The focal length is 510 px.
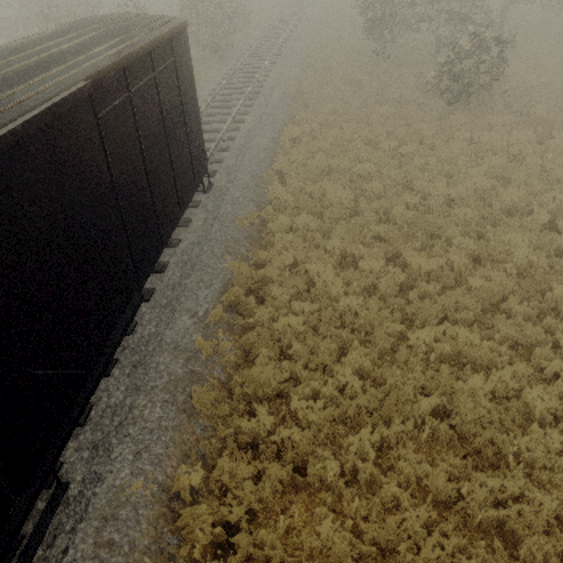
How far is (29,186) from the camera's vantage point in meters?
5.49

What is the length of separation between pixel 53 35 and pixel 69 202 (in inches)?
168

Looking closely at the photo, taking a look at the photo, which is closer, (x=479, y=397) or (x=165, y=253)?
(x=479, y=397)

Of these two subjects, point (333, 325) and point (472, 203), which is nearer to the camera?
point (333, 325)

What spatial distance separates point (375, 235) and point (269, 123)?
28.5 feet

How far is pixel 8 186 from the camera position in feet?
16.8

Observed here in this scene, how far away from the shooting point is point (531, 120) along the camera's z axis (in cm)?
1787

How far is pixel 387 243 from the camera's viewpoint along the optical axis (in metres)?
12.6

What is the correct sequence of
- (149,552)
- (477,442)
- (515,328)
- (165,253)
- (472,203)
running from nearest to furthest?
(149,552), (477,442), (515,328), (165,253), (472,203)

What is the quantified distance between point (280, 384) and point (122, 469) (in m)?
2.90

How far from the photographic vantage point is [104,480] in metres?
7.33

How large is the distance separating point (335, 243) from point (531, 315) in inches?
172

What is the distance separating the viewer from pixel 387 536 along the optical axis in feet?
22.6

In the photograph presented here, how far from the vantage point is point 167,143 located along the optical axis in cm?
989

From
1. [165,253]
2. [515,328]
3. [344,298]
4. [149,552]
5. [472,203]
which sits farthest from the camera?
[472,203]

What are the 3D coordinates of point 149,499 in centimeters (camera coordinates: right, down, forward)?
(-180, 292, 710)

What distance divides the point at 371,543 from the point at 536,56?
85.1 ft

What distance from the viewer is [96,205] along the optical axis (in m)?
7.10

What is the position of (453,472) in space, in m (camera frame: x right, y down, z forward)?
(2.42, 2.68, 7.70)

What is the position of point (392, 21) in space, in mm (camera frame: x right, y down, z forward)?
(5635, -13261, 25364)

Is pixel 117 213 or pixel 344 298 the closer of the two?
pixel 117 213
